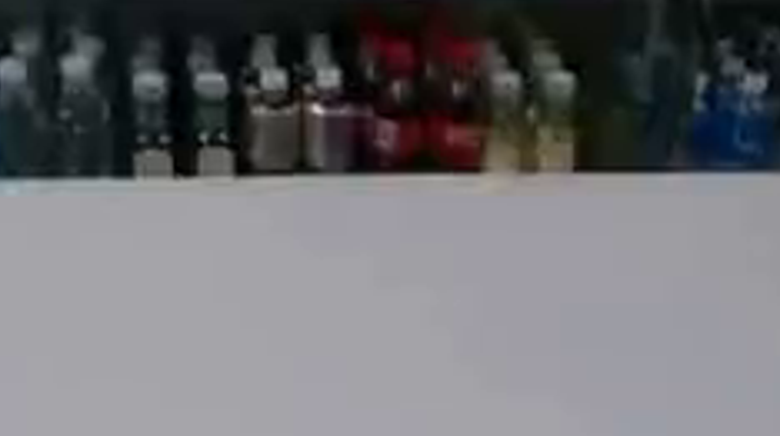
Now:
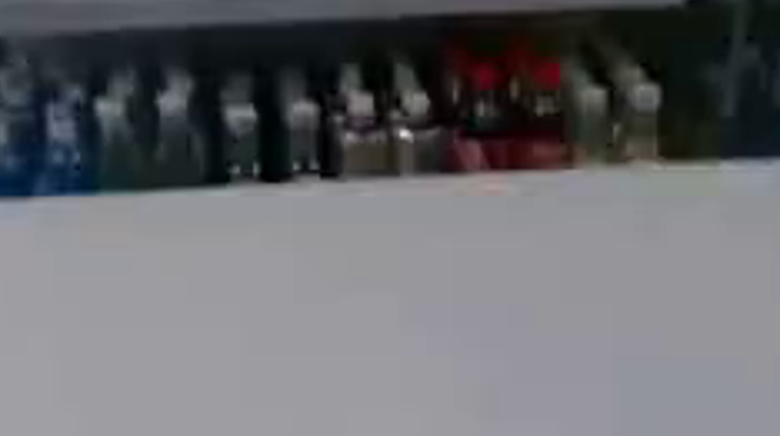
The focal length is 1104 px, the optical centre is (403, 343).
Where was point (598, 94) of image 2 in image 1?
[513, 80]
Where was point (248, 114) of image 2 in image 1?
[156, 81]
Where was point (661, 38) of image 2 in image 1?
[575, 21]
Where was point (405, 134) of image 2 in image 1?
[317, 110]
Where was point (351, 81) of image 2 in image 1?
[264, 54]
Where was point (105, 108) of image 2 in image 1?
[6, 68]
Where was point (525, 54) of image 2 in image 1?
[440, 34]
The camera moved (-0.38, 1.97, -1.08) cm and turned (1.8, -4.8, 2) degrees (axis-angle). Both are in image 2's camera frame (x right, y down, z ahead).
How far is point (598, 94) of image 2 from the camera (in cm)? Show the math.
In image 1: (513, 80)
Lens distortion: small
With the camera's turn undone = (513, 80) rotated by (-1.8, 4.8, -2) degrees = (598, 108)
Disparity in y = 108 - 94 = 14 px
Pixels from centre = 108 - 343 = -235 px
Depth = (focal length * move down - pixels from centre * move ahead) / disparity = (1104 * 1.97 - (-235) * (-1.08)) / 14 = (2174.88 - 253.8) / 14 = 1921.08 / 14 = 137.2 cm
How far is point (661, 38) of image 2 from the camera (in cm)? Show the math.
In image 1: (575, 21)
Lens distortion: small
With the camera's turn undone = (575, 21) rotated by (-1.8, 4.8, -2) degrees = (658, 46)
Disparity in y = 46 - 38 = 8 px, too small to triangulate
Depth by eye ≈ 144.3 cm
